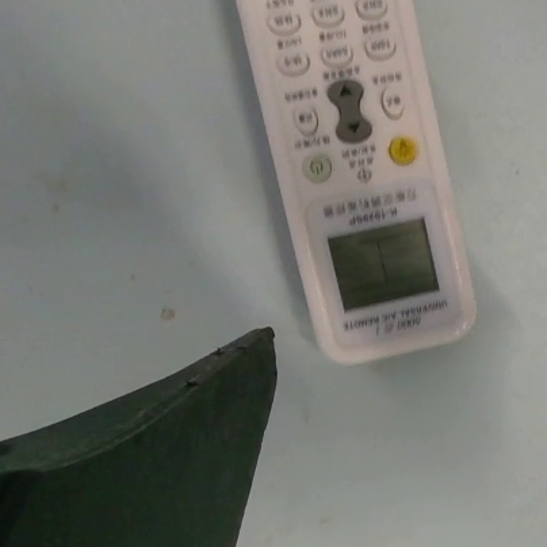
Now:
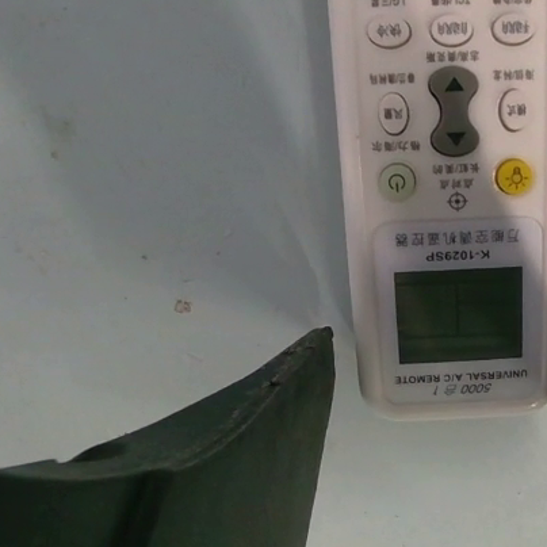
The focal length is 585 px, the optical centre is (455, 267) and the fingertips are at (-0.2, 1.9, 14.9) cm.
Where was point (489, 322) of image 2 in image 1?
[408, 266]
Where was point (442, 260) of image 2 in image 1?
[361, 222]
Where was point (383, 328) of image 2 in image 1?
[326, 285]
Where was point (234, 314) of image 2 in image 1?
[210, 313]
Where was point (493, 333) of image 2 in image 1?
[413, 274]
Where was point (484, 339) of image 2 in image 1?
[407, 280]
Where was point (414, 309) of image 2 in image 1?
[349, 266]
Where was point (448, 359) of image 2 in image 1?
[382, 301]
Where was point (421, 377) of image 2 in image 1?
[363, 320]
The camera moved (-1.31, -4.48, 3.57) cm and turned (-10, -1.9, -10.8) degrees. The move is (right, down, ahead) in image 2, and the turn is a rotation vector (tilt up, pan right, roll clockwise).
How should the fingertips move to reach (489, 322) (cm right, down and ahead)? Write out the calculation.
Same point in image 1: (408, 266)
Lens distortion: small
With the camera's turn undone = (408, 266) rotated by (10, 1.9, 10.8) degrees = (438, 156)
Parallax in y = 156 − 322 = -166 px
Pixels from centre = 156 − 267 = -111 px
Depth = (focal length × move down − pixels from centre × move ahead) / parallax = (585 × (-4.48) − (-111) × 3.57) / (-166) = (-2620.8 − (-396.27)) / (-166) = -2224.53 / (-166) = 13.4 cm
Right of the camera = (x − centre x) × depth / focal length = (489 − 455) × 13.4 / 585 = 0.8 cm
Down from the camera = (y − centre y) × depth / focal length = (322 − 267) × 13.4 / 585 = 1.3 cm
From the fingertips = (right, down, depth) − fingertips = (0.8, 1.3, 13.4) − (-0.2, 1.9, 14.9) = (1.0, -0.6, -1.5) cm
If I closed now, would that point be between the fingertips? maybe
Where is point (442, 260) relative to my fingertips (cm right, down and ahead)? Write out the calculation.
Same point in image 1: (361, 222)
Lens distortion: small
With the camera's turn undone = (361, 222) rotated by (10, 1.9, 10.8) degrees = (398, 102)
Parallax in y = 102 − 260 = -158 px
Pixels from centre = 102 − 267 = -165 px
Depth = (focal length × move down − pixels from centre × move ahead) / parallax = (585 × (-4.48) − (-165) × 3.57) / (-158) = (-2620.8 − (-589.05)) / (-158) = -2031.75 / (-158) = 12.9 cm
Right of the camera = (x − centre x) × depth / focal length = (442 − 455) × 12.9 / 585 = -0.3 cm
Down from the camera = (y − centre y) × depth / focal length = (260 − 267) × 12.9 / 585 = -0.2 cm
From the fingertips = (right, down, depth) − fingertips = (-0.3, -0.2, 12.9) − (-0.2, 1.9, 14.9) = (-0.1, -2.1, -2.0) cm
If I closed now, would that point be between the fingertips? no
